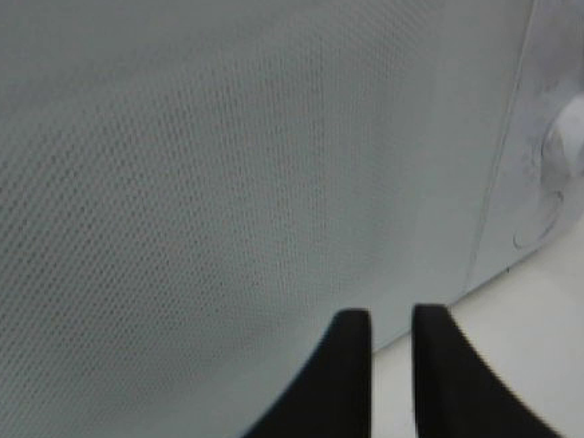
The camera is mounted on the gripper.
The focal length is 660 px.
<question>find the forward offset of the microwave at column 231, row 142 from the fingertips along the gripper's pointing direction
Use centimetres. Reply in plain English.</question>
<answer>Approx. 7 cm.</answer>
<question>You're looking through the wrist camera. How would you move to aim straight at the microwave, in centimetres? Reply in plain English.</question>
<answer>Roughly 4 cm left and 3 cm up.</answer>
